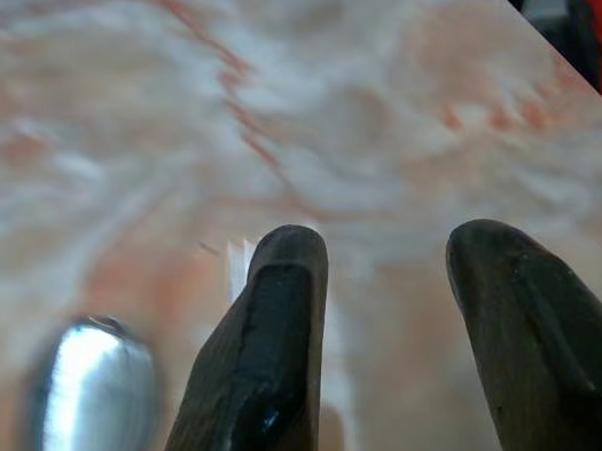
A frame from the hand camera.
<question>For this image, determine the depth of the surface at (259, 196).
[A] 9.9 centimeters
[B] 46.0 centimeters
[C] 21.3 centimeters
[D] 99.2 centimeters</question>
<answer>[C]</answer>
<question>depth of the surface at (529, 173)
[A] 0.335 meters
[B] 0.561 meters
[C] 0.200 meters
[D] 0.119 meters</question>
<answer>[C]</answer>
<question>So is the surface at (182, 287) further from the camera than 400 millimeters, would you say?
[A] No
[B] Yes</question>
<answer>[A]</answer>
